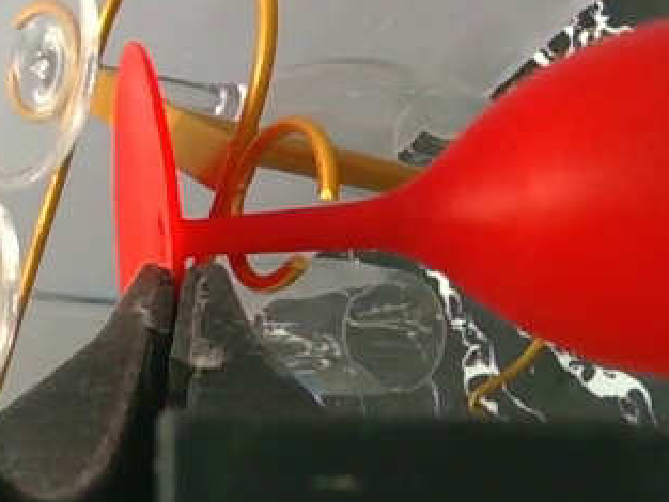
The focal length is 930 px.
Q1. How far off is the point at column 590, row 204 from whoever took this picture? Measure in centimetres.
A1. That's 17.6 centimetres.

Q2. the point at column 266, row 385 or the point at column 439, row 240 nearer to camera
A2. Pretty sure it's the point at column 266, row 385.

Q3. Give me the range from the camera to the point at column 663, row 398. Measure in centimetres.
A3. Its depth is about 47.4 centimetres.

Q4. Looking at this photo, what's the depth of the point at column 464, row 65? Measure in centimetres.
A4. Approximately 53.6 centimetres.

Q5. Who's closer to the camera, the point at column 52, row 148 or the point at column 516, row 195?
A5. The nearer one is the point at column 516, row 195.

